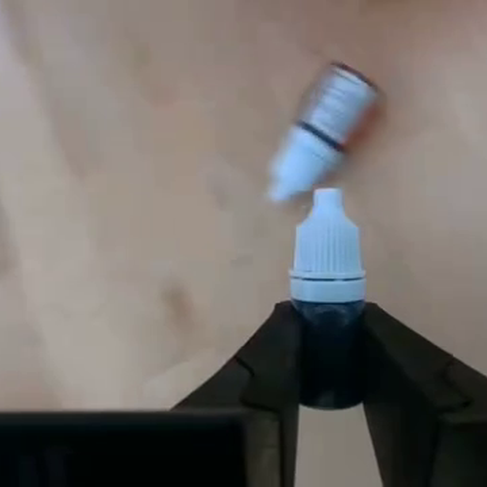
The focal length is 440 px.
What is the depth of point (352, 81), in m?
0.134
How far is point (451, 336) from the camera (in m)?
0.135
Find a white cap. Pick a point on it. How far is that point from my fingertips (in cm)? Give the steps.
Where the fingertips would meet: at (323, 321), depth ≈ 10.9 cm
White cap: at (326, 272), depth ≈ 9.6 cm
Ahead = object depth - fingertip depth = 9.6 - 10.9 = -1.3 cm
Right of the fingertips ≈ -0.1 cm
Down from the fingertips ≈ -1.3 cm
Total distance = √(ahead² + right² + down²) = √((-1.3)² + (-0.1)² + (-1.3)²) = 1.8 cm
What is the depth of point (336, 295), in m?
0.095
